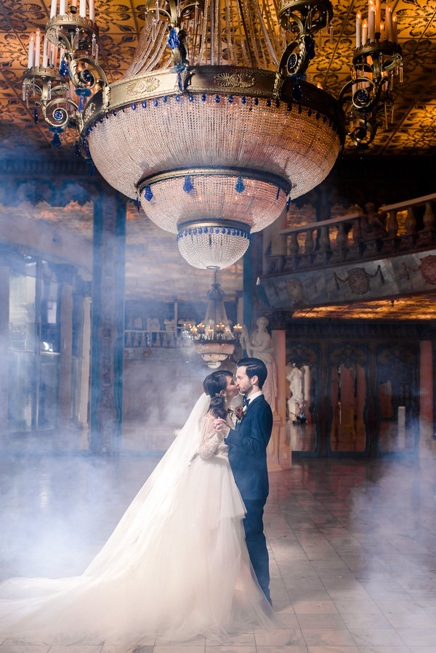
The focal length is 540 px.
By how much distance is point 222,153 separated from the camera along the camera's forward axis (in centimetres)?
275

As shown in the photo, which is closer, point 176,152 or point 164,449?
point 176,152

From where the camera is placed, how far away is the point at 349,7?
564 cm

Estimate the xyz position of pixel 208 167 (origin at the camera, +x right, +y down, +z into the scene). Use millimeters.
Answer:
(-47, -830, 2840)

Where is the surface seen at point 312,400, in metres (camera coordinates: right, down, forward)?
(1.99, 1.56, 11.43)

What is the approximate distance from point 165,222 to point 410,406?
9.79m

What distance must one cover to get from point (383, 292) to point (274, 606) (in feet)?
16.4

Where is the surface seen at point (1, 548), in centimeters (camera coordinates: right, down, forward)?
(-203, 208, 510)

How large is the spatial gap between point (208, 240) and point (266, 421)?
1.33 meters

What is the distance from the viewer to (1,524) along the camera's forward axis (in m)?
5.91

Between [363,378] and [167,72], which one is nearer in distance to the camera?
[167,72]

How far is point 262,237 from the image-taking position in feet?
32.8

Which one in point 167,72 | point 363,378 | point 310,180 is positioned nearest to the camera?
point 167,72

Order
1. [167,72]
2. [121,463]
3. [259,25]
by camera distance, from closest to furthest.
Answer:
[167,72], [259,25], [121,463]

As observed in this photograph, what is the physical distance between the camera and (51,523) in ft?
19.8

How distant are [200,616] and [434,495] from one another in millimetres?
5487

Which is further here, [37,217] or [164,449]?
[37,217]

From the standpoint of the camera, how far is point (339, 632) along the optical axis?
11.5 feet

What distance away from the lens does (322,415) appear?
11.4m

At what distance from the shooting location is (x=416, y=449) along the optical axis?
11375 mm

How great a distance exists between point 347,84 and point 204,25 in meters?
0.92

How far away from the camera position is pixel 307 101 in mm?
2719

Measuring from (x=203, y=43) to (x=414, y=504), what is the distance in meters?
6.37
